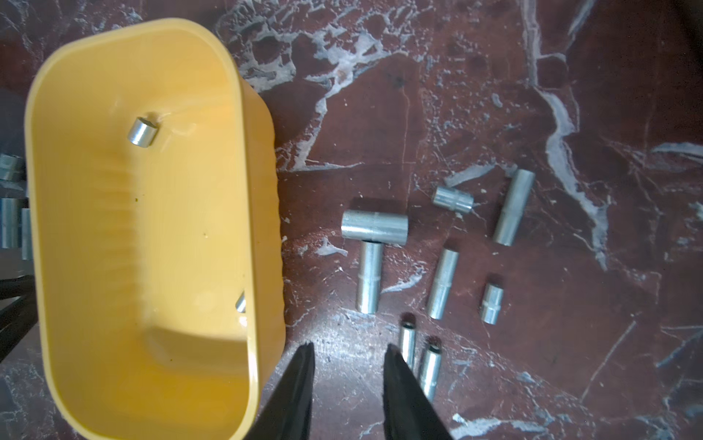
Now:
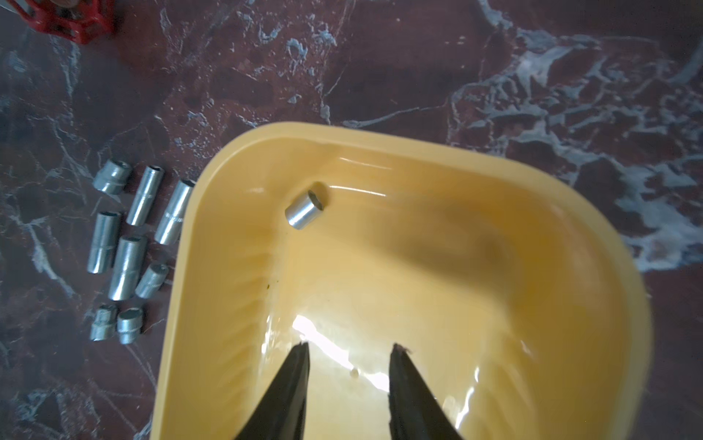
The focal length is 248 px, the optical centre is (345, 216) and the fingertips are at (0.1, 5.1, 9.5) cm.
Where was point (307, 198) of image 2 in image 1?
[138, 121]
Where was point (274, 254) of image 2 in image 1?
[133, 174]
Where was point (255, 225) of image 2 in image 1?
[102, 147]
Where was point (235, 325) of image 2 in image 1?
[105, 222]
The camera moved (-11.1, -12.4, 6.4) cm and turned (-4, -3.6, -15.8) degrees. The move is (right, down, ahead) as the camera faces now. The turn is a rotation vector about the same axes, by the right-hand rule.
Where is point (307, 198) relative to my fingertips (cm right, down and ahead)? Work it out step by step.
Same point in image 1: (138, 121)
Lens distortion: small
With the camera's turn undone = (138, 121) rotated by (4, 3.6, 15.8) degrees = (191, 55)
Shift in y = 55 - 198 = -143 px
Pixels from centre = 55 - 216 = -161 px
Depth = (focal length * move down - pixels from centre * move ahead) / shift = (248 * (-12.4) - (-161) * 6.4) / (-143) = (-3075.2 - (-1030.4)) / (-143) = -2044.8 / (-143) = 14.3 cm
Right of the camera = (x - centre x) * depth / focal length = (307 - 345) * 14.3 / 248 = -2.2 cm
Down from the camera = (y - centre y) * depth / focal length = (198 - 216) * 14.3 / 248 = -1.0 cm
Offset = (right, down, depth) - fingertips = (-2.2, -1.0, 14.3) - (0.1, 5.1, 9.5) = (-2.3, -6.1, 4.8) cm
Between the fingers? no
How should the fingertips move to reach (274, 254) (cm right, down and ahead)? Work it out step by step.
Same point in image 1: (133, 174)
Lens distortion: small
With the camera's turn undone = (133, 174) rotated by (4, 3.6, 15.8) degrees = (175, 106)
Shift in y = 106 - 254 = -148 px
Pixels from centre = 106 - 216 = -110 px
Depth = (focal length * move down - pixels from centre * move ahead) / shift = (248 * (-12.4) - (-110) * 6.4) / (-148) = (-3075.2 - (-704)) / (-148) = -2371.2 / (-148) = 16.0 cm
Right of the camera: about -4.7 cm
Down from the camera: about 2.3 cm
Offset = (right, down, depth) - fingertips = (-4.7, 2.3, 16.0) - (0.1, 5.1, 9.5) = (-4.8, -2.8, 6.5) cm
Between the fingers? no
